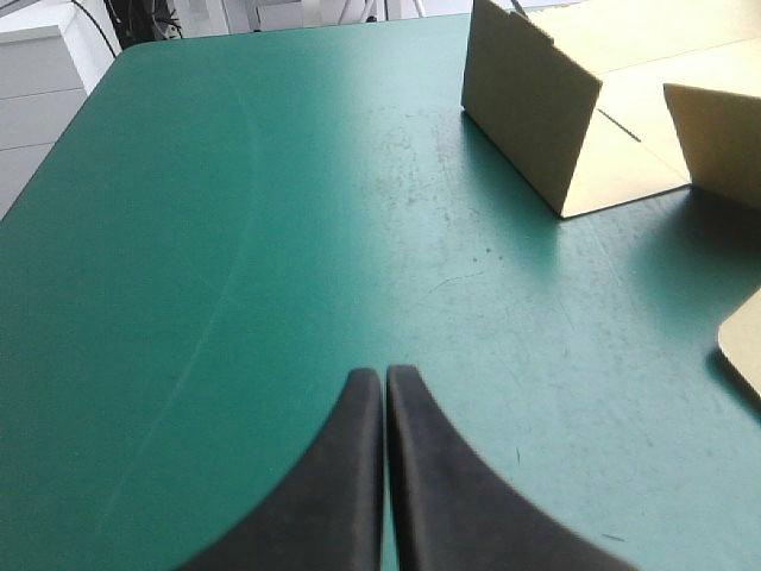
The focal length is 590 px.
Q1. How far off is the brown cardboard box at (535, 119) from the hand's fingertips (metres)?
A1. 0.343

